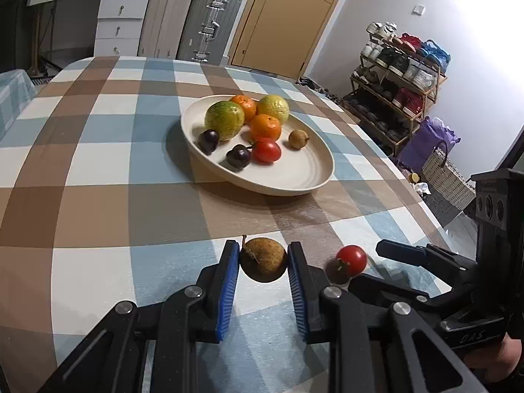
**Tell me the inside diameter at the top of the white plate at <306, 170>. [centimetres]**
17.7

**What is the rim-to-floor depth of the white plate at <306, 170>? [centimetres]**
2.5

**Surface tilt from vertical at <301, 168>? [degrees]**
88

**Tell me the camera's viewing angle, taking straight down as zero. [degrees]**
48

